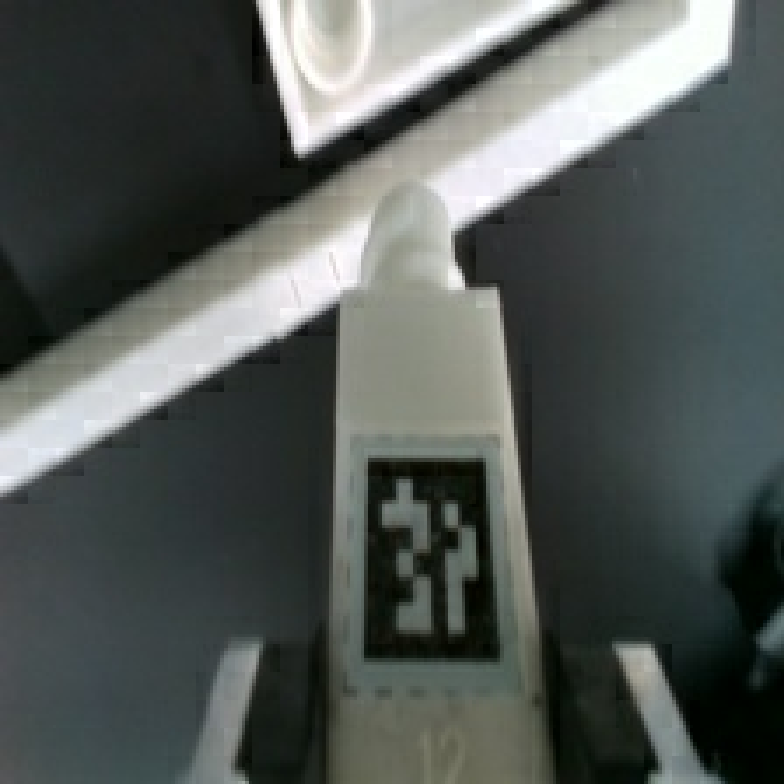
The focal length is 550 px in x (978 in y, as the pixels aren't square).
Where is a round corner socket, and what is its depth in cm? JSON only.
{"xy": [334, 57], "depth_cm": 23.5}
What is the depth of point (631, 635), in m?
0.466
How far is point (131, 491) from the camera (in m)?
0.332
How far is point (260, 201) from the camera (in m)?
0.277
